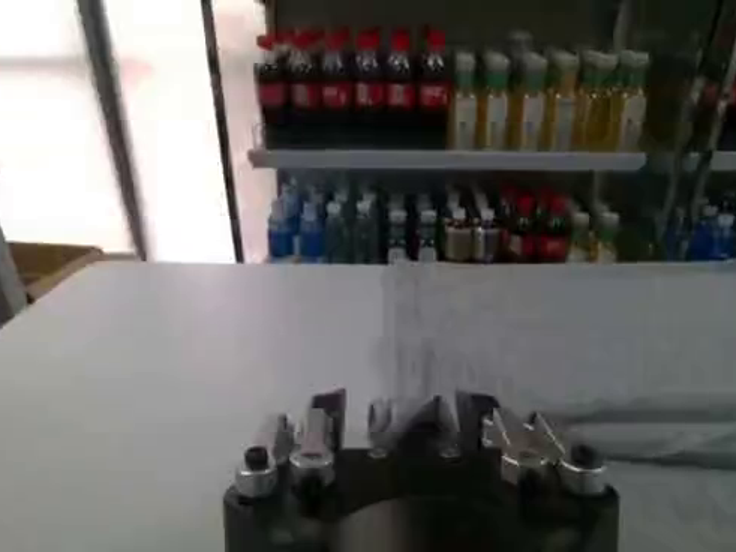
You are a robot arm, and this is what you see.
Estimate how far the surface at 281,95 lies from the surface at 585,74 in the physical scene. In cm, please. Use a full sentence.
The distance of the surface at 585,74 from the surface at 281,95 is about 66.6 cm.
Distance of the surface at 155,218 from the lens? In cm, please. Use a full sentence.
The distance between the lens and the surface at 155,218 is 191.8 cm.
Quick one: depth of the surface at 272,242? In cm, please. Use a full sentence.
Measured from the camera, the surface at 272,242 is 122.3 cm away.
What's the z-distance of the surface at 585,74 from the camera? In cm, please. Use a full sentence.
The camera is separated from the surface at 585,74 by 107.0 cm.
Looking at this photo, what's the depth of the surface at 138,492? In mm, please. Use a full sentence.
The camera sees the surface at 138,492 at a depth of 213 mm.
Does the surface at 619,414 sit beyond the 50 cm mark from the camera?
no
